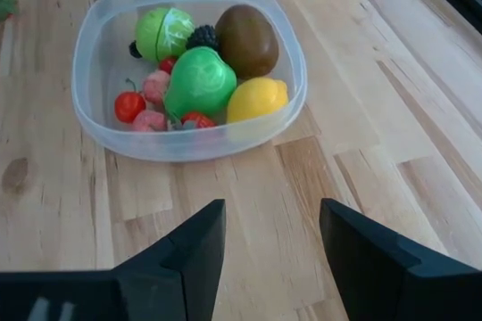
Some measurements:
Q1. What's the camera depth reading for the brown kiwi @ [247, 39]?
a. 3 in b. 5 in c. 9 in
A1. c

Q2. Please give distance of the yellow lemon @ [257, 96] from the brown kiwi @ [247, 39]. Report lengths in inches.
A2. 2 in.

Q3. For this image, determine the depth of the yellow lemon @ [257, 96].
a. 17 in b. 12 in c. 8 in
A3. c

